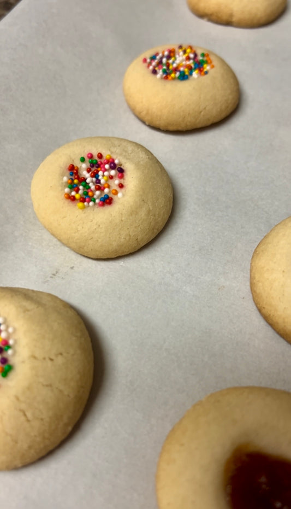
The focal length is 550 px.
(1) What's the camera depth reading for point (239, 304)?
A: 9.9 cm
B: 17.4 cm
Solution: B
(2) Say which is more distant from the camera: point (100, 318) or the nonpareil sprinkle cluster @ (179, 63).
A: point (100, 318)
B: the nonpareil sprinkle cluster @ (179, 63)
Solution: B
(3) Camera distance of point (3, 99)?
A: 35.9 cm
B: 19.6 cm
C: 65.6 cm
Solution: B
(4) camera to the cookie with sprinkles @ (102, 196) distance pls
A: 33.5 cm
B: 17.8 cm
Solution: B
